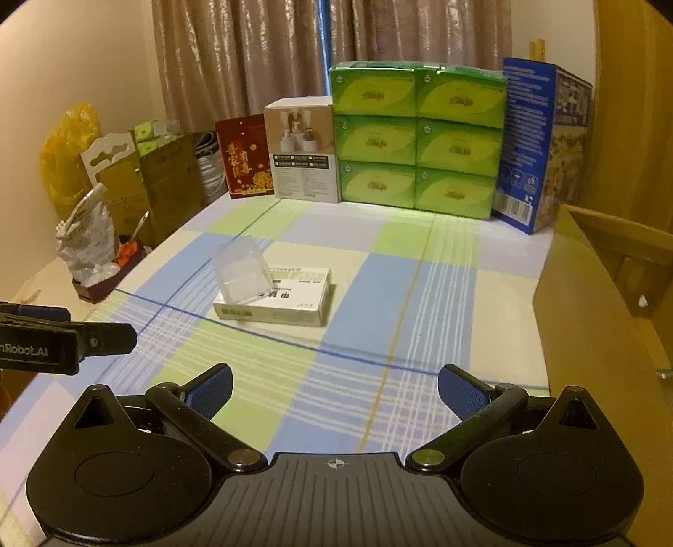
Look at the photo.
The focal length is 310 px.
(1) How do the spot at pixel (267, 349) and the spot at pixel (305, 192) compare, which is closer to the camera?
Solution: The spot at pixel (267, 349) sits closer.
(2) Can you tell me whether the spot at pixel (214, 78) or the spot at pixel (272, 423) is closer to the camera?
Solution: the spot at pixel (272, 423)
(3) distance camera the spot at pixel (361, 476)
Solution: Estimated at 5.2 cm.
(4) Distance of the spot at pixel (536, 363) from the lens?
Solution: Approximately 24.9 cm.
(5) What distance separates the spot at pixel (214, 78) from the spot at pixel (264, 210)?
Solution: That's roughly 122.8 cm.
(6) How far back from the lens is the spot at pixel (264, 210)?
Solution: Approximately 52.4 cm.
